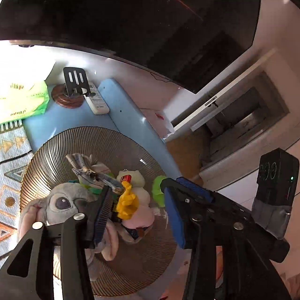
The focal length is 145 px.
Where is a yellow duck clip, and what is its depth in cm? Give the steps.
Pixel: (127, 203)
Endpoints: (118, 198), (139, 204)
Span in the image = √((139 - 118)² + (204 - 198)²) = 22 px
Real span ≈ 3.2 cm
Distance from the camera = focal length × real span / span in the image = 145 × 3.2 / 22 = 21.1 cm
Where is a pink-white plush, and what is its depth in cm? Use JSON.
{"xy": [141, 208], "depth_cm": 21.8}
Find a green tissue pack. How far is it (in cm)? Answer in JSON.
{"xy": [19, 102], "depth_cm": 17.6}
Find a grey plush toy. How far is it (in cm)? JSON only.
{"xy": [61, 203], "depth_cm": 13.5}
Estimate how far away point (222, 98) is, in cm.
136.6
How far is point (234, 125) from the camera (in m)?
3.29
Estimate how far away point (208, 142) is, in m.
3.79
